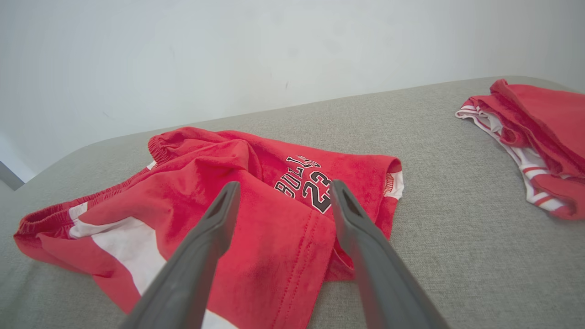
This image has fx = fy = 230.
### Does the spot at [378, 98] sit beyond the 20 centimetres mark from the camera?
Yes.

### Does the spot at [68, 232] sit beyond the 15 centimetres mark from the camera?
Yes.

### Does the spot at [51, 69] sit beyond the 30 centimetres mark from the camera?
Yes.

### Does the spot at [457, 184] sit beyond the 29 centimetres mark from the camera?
No.

